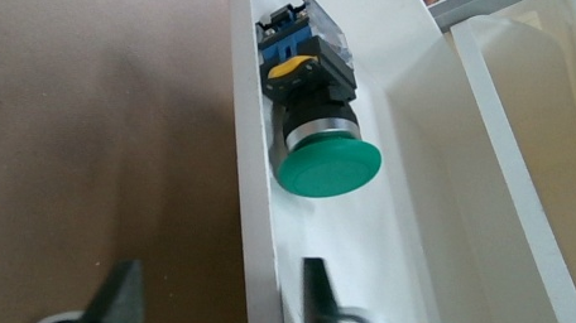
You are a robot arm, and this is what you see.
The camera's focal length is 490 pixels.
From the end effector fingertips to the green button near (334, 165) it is 2.2 in.
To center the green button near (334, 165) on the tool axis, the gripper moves 1.6 in right and 1.4 in up.
